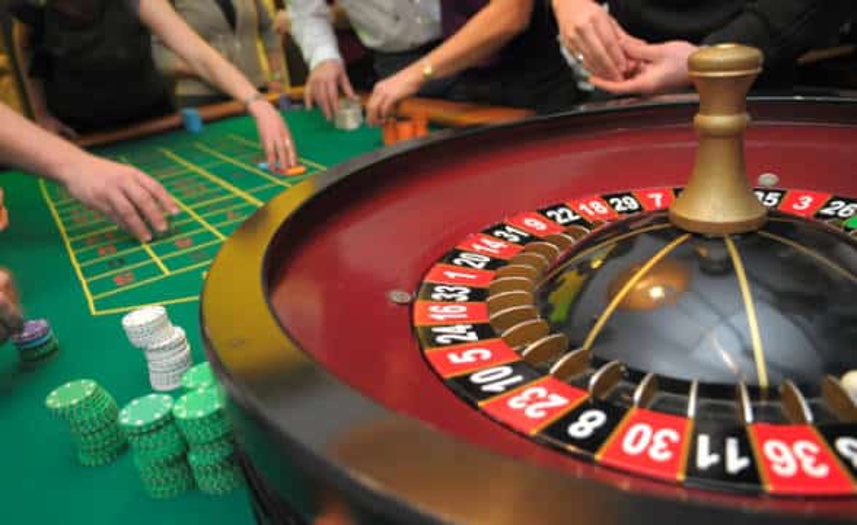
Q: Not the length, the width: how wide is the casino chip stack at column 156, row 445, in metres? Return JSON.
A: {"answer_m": 0.034}
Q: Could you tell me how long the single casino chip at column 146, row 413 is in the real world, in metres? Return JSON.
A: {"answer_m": 0.039}
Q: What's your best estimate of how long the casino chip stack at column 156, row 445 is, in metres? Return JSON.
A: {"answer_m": 0.070}
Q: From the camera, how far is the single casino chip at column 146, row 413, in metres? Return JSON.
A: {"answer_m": 0.735}
